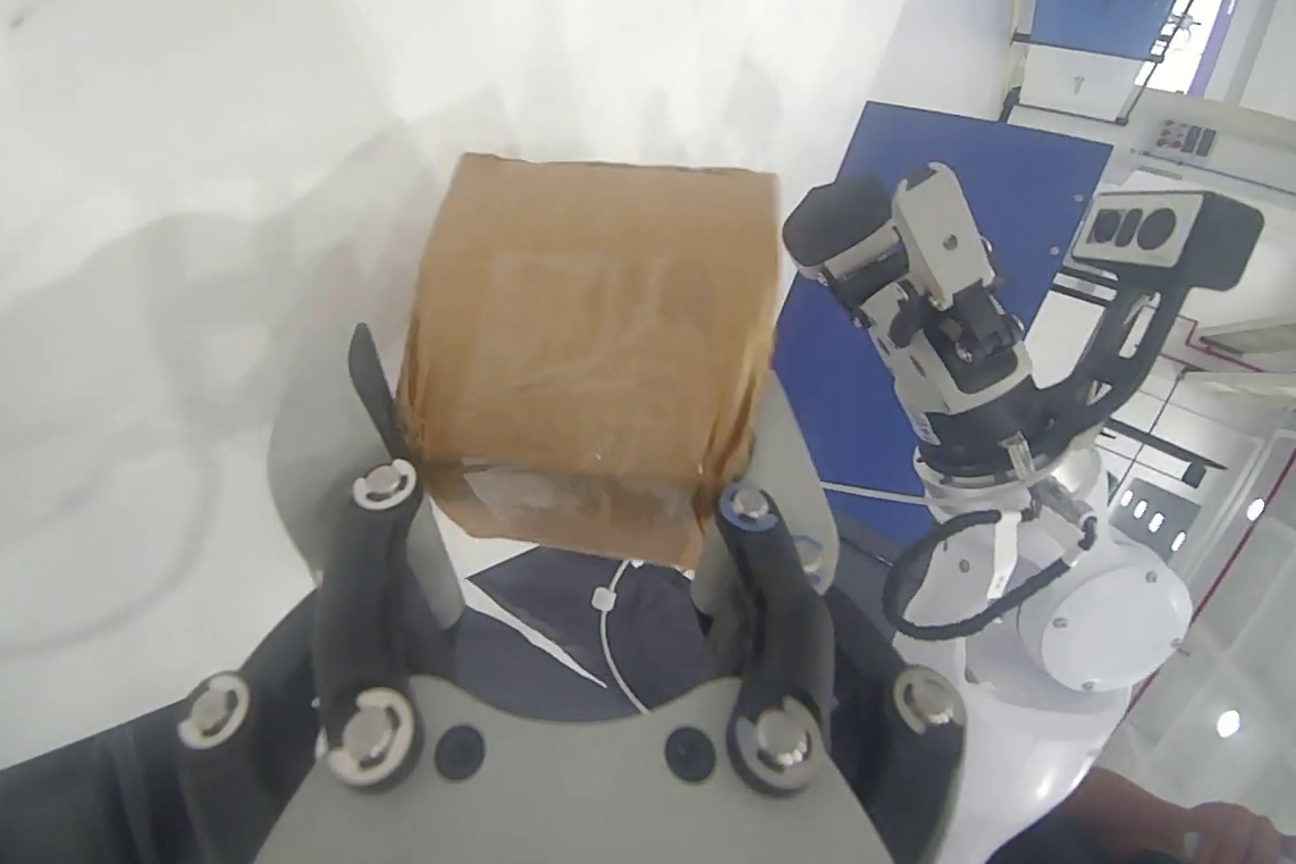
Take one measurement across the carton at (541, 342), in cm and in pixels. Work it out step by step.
Actual span ≈ 7.2 cm
Endpoints: (409, 323), (768, 377)
Span in pixels = √((768 − 409)² + (377 − 323)²) = 363 px
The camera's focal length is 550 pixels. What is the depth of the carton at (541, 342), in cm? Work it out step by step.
Depth = focal length × actual span / span in pixels = 550 × 7.2 / 363 = 10.9 cm
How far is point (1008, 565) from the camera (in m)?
0.221
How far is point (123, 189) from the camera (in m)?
0.112
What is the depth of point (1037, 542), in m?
0.232
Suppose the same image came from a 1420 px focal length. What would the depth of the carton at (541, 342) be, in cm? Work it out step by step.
Depth = focal length × actual span / span in pixels = 1420 × 7.2 / 363 = 28.2 cm
